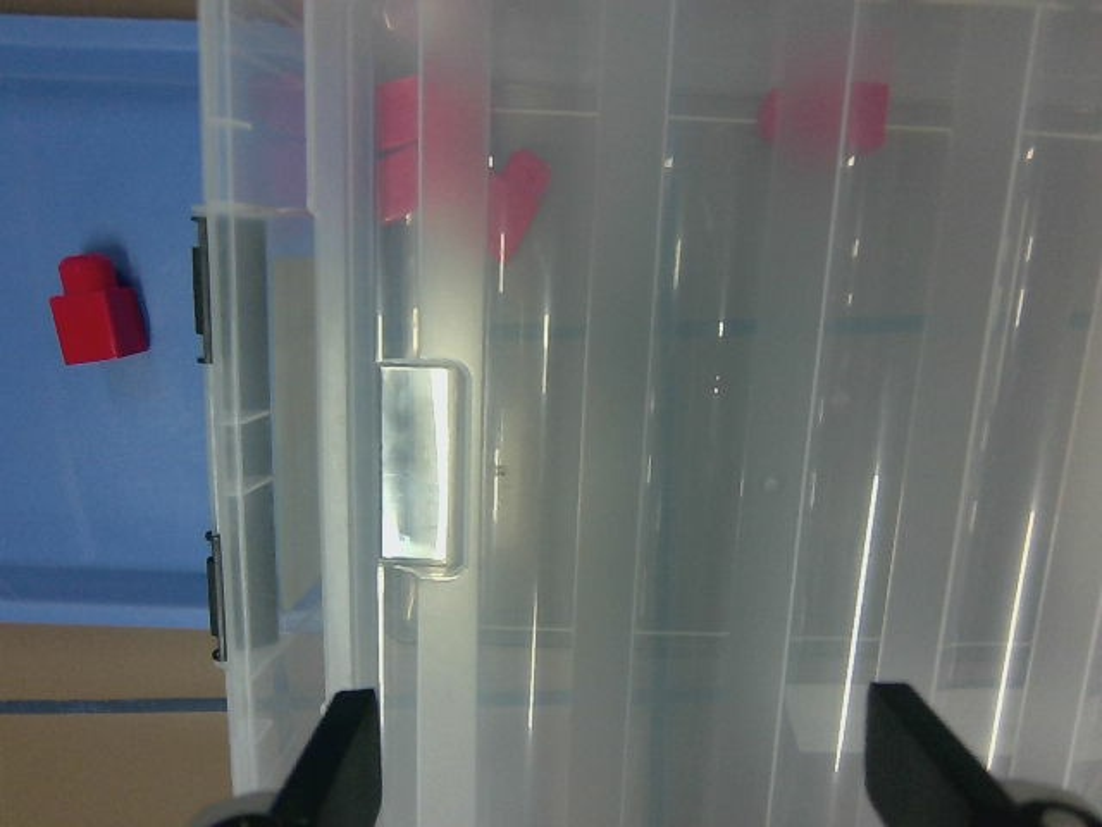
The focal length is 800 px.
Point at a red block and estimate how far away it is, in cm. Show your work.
Position in the image: (97, 314)
Endpoints: (84, 256), (107, 358)
Apparent size = √((107 - 84)² + (358 - 256)²) = 105 px
Actual size ≈ 5.6 cm
Distance = focal length × actual size / apparent size = 800 × 5.6 / 105 = 42.7 cm
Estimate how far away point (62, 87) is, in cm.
42.3
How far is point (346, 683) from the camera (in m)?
0.31
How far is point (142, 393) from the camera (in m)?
0.46
